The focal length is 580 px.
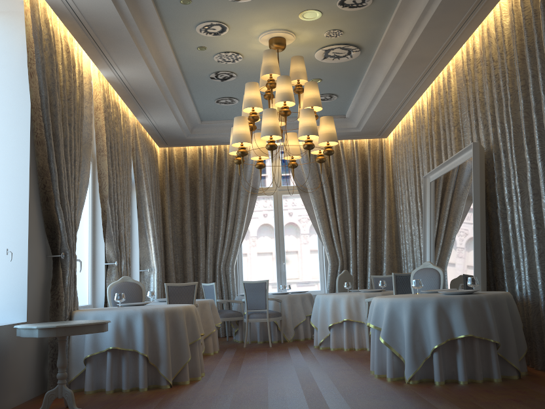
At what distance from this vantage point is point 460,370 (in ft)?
18.4

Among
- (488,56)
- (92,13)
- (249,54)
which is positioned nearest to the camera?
(92,13)

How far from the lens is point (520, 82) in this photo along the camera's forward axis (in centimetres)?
629

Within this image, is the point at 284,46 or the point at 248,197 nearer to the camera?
the point at 284,46

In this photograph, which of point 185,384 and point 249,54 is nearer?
point 185,384

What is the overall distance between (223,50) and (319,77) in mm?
1905

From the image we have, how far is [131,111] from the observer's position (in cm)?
990

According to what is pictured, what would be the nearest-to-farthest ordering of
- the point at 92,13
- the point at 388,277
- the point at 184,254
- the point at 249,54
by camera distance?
the point at 92,13
the point at 249,54
the point at 388,277
the point at 184,254

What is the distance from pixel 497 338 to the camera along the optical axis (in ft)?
18.5

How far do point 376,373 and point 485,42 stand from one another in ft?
14.1

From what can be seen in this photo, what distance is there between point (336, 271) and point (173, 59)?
5863mm

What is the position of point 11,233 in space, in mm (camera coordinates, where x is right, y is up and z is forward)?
(-2656, -290, 5908)

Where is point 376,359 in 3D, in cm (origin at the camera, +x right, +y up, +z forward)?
(111, -165, 622)

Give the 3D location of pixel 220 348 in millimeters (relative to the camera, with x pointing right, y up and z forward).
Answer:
(-880, -2426, 9839)

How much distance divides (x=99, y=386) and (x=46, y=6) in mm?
4149

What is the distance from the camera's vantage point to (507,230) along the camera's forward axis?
22.8 feet

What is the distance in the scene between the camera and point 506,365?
5786 millimetres

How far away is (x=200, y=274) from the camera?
1212 centimetres

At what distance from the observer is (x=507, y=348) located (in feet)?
18.9

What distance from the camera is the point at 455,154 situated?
303 inches

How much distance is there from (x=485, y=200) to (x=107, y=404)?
15.7 ft

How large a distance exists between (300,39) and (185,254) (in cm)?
581

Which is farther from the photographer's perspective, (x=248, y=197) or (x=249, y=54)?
(x=248, y=197)
